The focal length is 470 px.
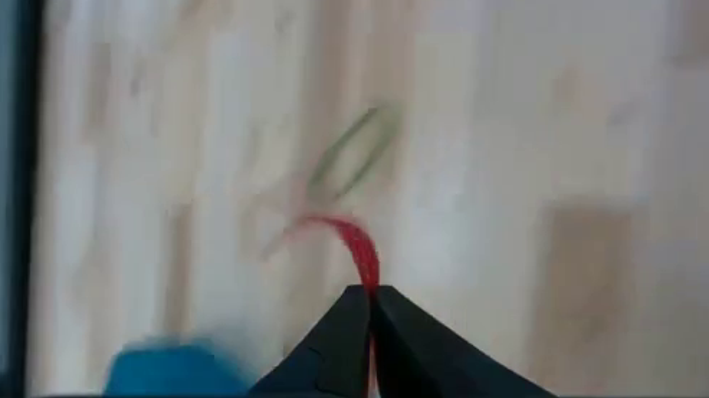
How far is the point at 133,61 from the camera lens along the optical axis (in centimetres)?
41.7

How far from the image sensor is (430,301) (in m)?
0.298

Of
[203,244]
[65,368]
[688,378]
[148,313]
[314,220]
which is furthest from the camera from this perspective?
[65,368]

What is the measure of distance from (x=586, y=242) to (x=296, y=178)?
0.192 metres

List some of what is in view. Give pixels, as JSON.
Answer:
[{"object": "red band", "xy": [351, 244]}]

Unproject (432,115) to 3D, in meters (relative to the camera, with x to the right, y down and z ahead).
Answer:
(0.049, -0.052, 0.300)

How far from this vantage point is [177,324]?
0.391 m

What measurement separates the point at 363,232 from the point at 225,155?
0.134 metres

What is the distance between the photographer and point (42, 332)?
1.557ft

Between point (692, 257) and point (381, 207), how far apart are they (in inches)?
6.74

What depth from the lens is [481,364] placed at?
68 millimetres

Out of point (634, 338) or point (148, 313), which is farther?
point (148, 313)

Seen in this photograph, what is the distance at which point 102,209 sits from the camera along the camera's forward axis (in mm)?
433

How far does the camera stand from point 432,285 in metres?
0.297

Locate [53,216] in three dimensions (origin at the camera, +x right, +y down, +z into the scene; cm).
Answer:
(-31.2, 1.8, 46.6)

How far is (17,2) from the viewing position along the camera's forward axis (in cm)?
47.0

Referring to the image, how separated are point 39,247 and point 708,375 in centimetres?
57.0

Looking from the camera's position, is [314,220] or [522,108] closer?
[522,108]
